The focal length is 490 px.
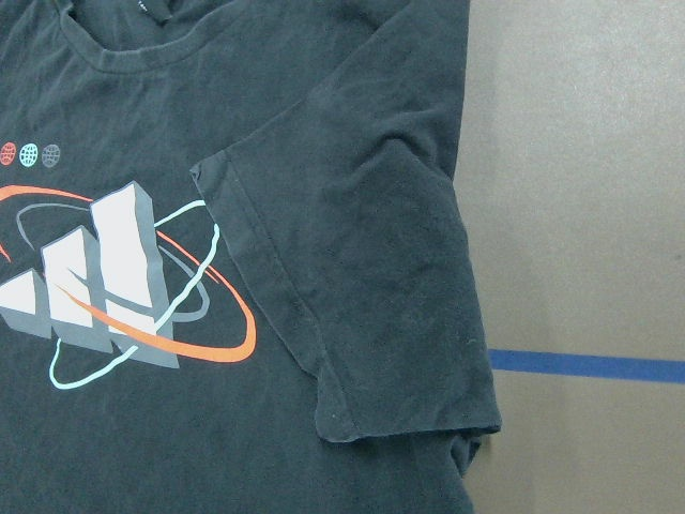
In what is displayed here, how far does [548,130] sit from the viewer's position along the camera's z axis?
255mm

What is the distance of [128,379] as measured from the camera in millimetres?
308

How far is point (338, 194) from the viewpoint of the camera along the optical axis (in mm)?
267

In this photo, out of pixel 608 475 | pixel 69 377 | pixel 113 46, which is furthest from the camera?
pixel 113 46

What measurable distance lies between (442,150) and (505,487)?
6.61 inches

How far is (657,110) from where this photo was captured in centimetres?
24.1

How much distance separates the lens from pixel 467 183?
264 millimetres

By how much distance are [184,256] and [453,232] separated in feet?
0.555

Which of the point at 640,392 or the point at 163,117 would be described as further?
the point at 163,117

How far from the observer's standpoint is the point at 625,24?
25.2 centimetres

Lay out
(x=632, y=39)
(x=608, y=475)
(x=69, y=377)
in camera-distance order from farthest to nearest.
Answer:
(x=69, y=377), (x=632, y=39), (x=608, y=475)

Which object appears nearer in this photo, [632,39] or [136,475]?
[632,39]

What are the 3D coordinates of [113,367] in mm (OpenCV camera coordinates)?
(-146, 71, 313)

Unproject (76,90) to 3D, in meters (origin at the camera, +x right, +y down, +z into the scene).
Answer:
(-0.193, -0.119, 0.356)

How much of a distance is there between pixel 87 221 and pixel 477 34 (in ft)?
0.911

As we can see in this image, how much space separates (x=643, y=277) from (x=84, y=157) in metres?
0.353

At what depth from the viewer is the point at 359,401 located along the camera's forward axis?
239mm

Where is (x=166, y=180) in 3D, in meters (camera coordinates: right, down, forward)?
(-0.115, -0.049, 0.321)

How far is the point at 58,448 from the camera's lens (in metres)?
0.315

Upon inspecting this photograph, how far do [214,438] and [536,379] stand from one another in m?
0.177

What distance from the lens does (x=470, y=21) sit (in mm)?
278

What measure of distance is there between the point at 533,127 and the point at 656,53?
68 millimetres

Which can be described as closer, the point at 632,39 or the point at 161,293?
the point at 632,39
